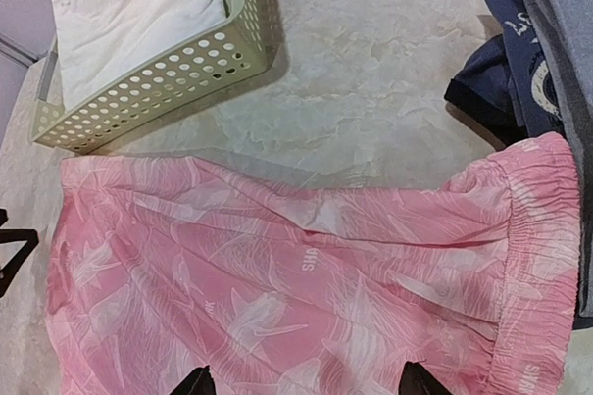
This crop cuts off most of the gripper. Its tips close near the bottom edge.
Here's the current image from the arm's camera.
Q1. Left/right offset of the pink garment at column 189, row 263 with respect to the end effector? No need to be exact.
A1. left: 9 cm

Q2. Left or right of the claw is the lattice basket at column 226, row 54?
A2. left

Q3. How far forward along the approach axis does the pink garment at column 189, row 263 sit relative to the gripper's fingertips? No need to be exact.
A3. around 15 cm

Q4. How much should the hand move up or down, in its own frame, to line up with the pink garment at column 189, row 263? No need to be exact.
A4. down: 6 cm

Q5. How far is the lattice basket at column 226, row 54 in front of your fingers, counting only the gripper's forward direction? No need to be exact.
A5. around 23 cm

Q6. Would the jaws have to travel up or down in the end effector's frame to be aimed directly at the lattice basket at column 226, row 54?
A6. up

